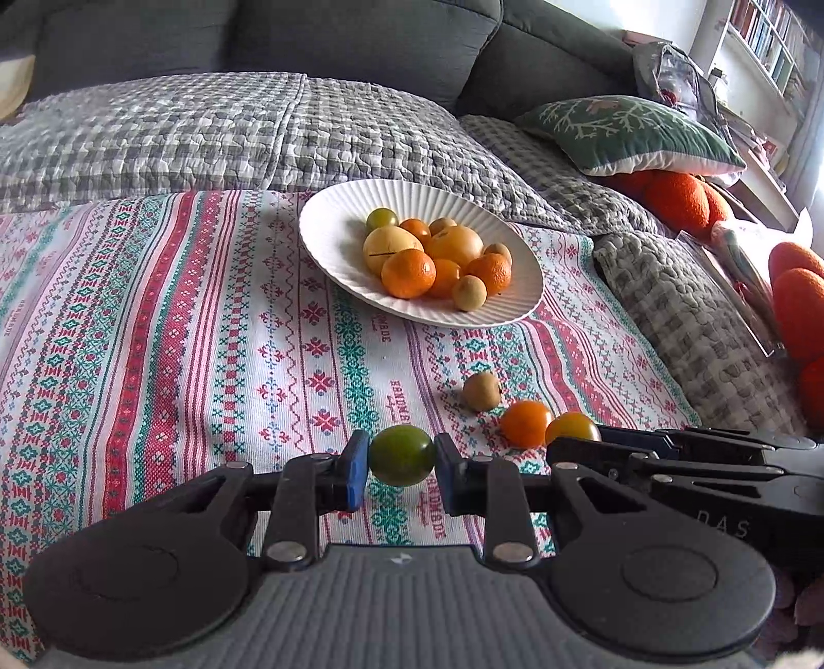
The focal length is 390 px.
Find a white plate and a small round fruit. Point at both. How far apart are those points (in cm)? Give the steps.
White plate: pixel (333, 219), depth ≈ 31.2 cm
Small round fruit: pixel (401, 451), depth ≈ 14.1 cm
Gap in the image plane ≈ 16.2 cm
Depth gap = 31.2 − 14.1 = 17.1 cm
Straight-line distance = √(gap in the image plane² + depth gap²) = √(16.2² + 17.1²) = 23.6 cm
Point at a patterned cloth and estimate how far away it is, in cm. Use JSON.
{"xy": [175, 337], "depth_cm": 21.5}
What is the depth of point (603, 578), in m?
0.048
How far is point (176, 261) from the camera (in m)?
0.267
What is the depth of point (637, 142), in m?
0.460
